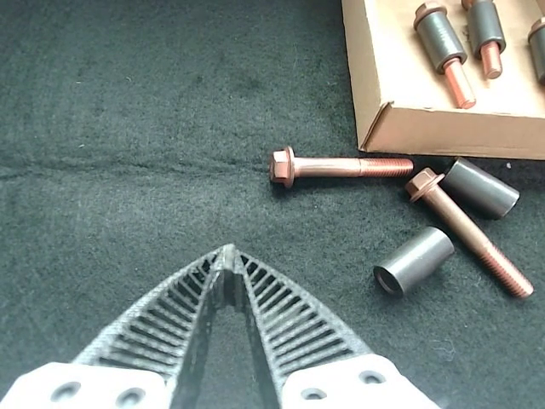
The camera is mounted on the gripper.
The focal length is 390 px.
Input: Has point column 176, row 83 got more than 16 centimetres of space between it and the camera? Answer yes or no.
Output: Yes.
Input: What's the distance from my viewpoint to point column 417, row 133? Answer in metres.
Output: 0.185 metres.
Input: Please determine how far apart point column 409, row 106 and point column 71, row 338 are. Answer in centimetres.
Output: 16.9 centimetres.
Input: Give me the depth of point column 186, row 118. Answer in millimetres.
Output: 202 millimetres.
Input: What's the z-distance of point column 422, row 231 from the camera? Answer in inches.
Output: 6.9 inches.
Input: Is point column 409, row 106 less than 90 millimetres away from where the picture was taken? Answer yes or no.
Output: No.
